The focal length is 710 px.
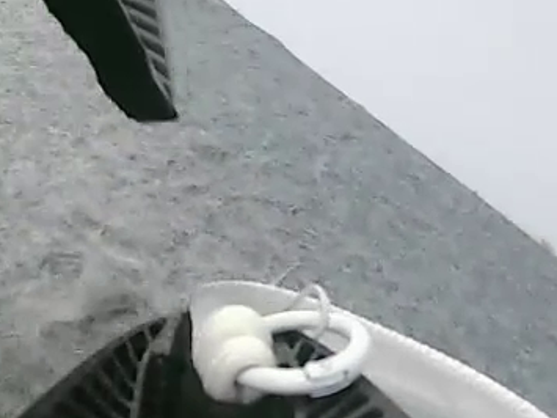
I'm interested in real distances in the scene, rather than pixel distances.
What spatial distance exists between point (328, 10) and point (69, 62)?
0.765 feet

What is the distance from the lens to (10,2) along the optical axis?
53.8 cm

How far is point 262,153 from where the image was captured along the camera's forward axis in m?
0.509

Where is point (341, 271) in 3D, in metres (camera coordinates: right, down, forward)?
(0.039, 0.039, 0.445)

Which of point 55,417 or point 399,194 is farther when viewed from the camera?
point 399,194

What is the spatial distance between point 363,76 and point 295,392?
53.3 centimetres

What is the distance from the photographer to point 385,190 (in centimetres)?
53.2

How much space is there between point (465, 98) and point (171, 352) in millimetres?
493

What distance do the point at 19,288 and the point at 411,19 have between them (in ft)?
1.244

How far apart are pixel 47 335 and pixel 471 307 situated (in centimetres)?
26.9

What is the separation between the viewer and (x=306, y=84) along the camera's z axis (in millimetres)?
608

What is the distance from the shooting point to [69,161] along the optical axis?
0.430 meters

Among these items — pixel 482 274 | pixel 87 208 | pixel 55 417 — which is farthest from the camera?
pixel 482 274

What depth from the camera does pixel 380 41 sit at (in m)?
0.597

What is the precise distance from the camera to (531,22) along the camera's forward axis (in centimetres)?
52.2

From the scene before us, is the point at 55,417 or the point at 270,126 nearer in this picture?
the point at 55,417

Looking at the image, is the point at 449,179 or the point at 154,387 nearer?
the point at 154,387

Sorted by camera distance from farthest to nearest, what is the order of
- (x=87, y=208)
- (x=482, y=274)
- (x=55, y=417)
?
1. (x=482, y=274)
2. (x=87, y=208)
3. (x=55, y=417)

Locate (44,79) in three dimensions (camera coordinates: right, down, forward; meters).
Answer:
(-0.160, -0.088, 0.482)

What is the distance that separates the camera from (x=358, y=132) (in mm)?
580

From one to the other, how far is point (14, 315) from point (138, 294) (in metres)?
0.063

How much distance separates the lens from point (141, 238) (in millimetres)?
403

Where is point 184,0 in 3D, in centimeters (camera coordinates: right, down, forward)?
(-8.6, -18.9, 64.1)
